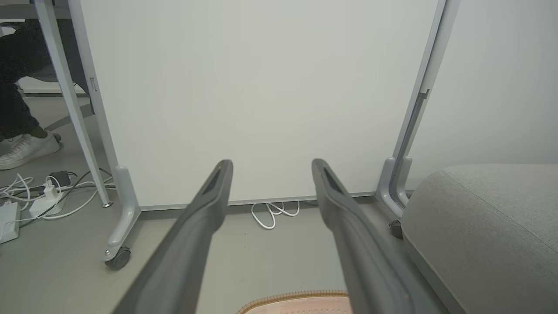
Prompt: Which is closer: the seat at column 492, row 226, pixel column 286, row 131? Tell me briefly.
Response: The seat at column 492, row 226 is closer to the camera.

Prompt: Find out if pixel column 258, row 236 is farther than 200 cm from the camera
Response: No.

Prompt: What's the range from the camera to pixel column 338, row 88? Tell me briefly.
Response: Looks like 67.7 cm.

